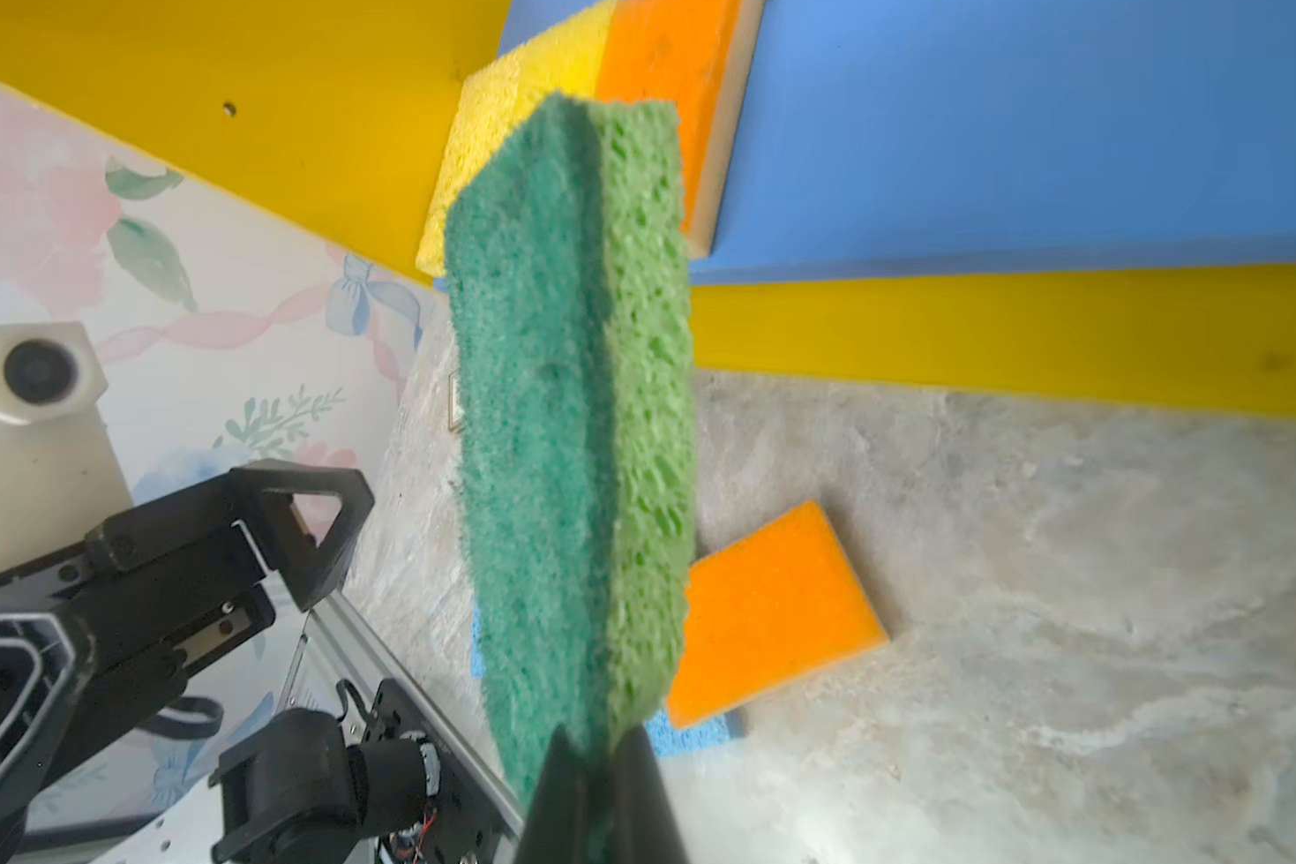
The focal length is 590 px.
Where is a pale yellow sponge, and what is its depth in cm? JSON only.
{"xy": [559, 59], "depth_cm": 29.3}
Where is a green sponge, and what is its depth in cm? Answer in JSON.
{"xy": [565, 251], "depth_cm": 7.6}
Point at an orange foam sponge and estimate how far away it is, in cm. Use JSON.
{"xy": [782, 614], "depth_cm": 29.4}
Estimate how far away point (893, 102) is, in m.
0.18
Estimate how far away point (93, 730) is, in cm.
19.5
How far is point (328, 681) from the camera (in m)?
0.64
